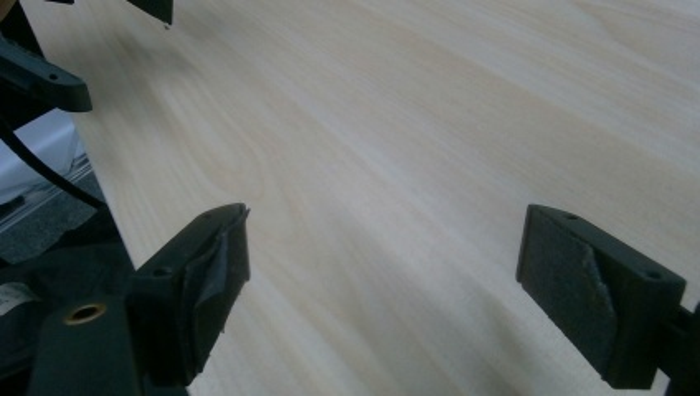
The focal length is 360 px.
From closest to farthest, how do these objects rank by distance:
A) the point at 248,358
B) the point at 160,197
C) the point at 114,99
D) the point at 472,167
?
the point at 248,358, the point at 472,167, the point at 160,197, the point at 114,99

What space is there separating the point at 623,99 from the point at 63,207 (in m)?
1.640

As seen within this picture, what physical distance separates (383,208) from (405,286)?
0.112 ft

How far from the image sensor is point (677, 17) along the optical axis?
0.169 m

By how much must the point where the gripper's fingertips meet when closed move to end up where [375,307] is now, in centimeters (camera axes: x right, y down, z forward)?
(0.1, 3.2, 1.9)

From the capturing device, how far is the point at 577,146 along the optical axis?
0.147 meters

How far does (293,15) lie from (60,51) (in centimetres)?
18.4

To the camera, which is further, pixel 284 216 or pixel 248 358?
pixel 284 216

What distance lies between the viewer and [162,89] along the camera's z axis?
22.3cm

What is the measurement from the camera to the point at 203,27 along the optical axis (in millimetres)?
250

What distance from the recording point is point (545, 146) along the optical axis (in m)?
0.150

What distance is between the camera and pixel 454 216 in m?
0.142

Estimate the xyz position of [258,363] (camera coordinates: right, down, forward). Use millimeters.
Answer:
(-33, 60, 130)

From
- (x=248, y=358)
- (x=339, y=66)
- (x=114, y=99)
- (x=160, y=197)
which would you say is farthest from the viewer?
(x=114, y=99)

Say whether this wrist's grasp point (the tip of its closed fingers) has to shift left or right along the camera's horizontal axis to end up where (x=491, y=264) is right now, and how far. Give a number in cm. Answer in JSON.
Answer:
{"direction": "right", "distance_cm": 4.3}

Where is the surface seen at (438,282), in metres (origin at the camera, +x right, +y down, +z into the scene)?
(0.033, 0.031, 0.131)

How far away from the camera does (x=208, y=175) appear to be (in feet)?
0.592

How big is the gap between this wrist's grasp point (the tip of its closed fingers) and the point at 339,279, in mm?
38

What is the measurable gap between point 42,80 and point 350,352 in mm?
187

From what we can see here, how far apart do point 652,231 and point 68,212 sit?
1613 millimetres

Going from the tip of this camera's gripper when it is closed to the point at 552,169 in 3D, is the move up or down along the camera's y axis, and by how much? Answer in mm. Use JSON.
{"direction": "up", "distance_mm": 20}

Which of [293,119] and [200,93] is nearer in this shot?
[293,119]

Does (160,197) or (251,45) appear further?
(251,45)

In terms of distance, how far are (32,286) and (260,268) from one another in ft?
0.552

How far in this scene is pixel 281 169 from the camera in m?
0.173

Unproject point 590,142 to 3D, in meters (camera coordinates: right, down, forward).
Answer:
(0.099, -0.023, 0.146)

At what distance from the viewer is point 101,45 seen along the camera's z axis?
26.3 cm
